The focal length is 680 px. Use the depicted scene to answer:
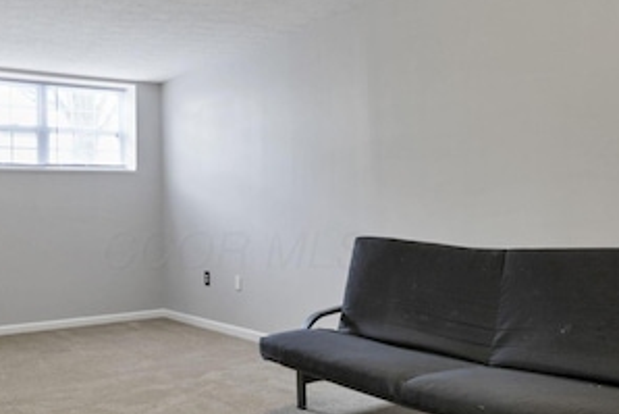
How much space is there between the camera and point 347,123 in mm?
4331

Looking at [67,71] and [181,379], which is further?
[67,71]

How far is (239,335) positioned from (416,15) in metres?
2.68

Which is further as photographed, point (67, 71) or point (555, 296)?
point (67, 71)

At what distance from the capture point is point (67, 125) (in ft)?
19.3

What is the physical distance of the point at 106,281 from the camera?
5.92 m

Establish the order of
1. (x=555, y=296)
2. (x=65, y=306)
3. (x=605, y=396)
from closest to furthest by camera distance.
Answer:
(x=605, y=396) → (x=555, y=296) → (x=65, y=306)

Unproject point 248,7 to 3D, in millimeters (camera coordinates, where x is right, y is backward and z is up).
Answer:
(-383, -4140, 1191)

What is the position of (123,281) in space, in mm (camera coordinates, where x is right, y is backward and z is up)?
(-1711, -6033, -688)

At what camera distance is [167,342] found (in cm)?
501

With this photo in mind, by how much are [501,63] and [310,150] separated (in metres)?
1.47

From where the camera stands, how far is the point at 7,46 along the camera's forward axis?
4.72 m

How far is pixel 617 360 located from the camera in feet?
8.43

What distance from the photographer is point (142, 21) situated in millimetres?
4300

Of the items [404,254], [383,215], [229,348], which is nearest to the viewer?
[404,254]

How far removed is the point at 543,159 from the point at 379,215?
3.48ft

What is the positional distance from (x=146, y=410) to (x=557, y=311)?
6.43 feet

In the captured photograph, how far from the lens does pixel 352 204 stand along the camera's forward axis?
429 centimetres

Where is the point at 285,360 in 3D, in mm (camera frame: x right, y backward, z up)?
(-119, -3149, -724)

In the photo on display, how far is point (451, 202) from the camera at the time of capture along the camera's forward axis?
3.73m

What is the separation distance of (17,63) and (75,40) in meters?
0.91

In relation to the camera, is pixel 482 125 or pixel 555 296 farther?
pixel 482 125

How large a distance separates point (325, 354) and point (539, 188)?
1301mm
